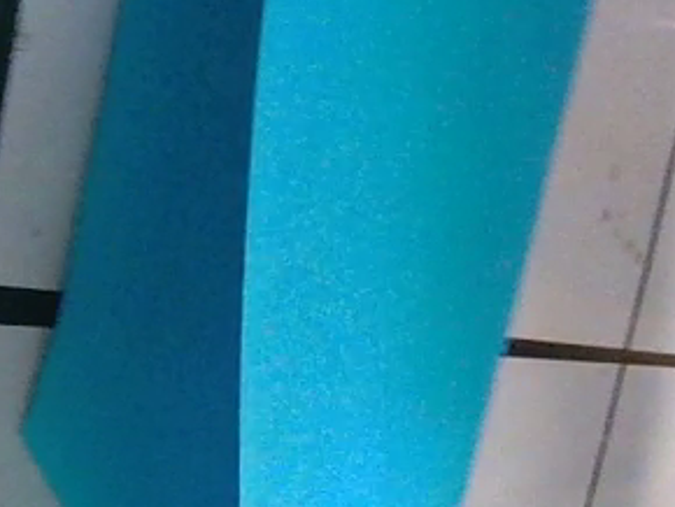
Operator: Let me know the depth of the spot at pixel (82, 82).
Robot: It's 9.5 centimetres away.
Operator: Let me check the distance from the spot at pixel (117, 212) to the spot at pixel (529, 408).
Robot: Best guess: 13.4 centimetres.
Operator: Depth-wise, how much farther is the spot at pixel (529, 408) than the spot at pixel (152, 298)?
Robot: By about 11.4 centimetres.
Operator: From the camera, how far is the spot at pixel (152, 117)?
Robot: Maybe 9.5 centimetres.
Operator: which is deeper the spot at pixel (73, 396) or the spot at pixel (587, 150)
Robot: Farther: the spot at pixel (587, 150)
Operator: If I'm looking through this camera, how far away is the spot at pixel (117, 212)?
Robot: 9.4 centimetres, roughly.
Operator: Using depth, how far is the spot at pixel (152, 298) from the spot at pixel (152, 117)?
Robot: Around 1.9 centimetres, point to point.
